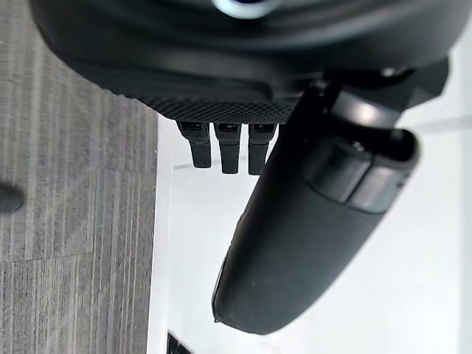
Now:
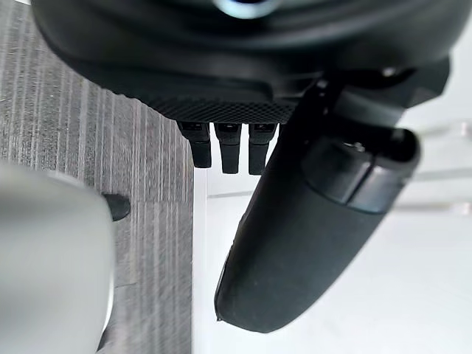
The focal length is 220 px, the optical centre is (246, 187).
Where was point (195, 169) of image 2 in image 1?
[161, 142]
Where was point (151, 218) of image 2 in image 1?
[111, 187]
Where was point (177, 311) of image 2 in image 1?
[135, 282]
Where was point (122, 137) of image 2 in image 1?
[81, 98]
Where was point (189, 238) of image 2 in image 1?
[150, 210]
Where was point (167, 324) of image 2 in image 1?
[123, 295]
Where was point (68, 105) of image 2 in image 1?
[24, 55]
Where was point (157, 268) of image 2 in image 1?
[116, 239]
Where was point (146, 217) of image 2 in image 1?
[105, 186]
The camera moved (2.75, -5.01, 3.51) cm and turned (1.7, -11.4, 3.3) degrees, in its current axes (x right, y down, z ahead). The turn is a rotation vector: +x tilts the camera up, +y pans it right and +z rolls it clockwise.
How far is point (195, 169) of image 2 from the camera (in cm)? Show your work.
Same point in image 1: (161, 142)
Lens distortion: small
With the camera's turn undone = (161, 142) rotated by (-1.7, 11.4, -3.3) degrees = (207, 154)
Shift in y = 154 − 169 = -15 px
Pixels from centre = 154 − 187 = -33 px
Depth = (focal length × move down − pixels from centre × move ahead) / shift = (220 × (-5.01) − (-33) × 3.51) / (-15) = (-1102.2 − (-115.83)) / (-15) = -986.37 / (-15) = 65.8 cm
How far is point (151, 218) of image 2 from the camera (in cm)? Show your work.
Same point in image 1: (111, 187)
Lens distortion: small
With the camera's turn undone = (111, 187) rotated by (-1.7, 11.4, -3.3) degrees = (166, 199)
Shift in y = 199 − 218 = -19 px
Pixels from centre = 199 − 187 = 12 px
Depth = (focal length × move down − pixels from centre × move ahead) / shift = (220 × (-5.01) − 12 × 3.51) / (-19) = (-1102.2 − 42.12) / (-19) = -1144.32 / (-19) = 60.2 cm
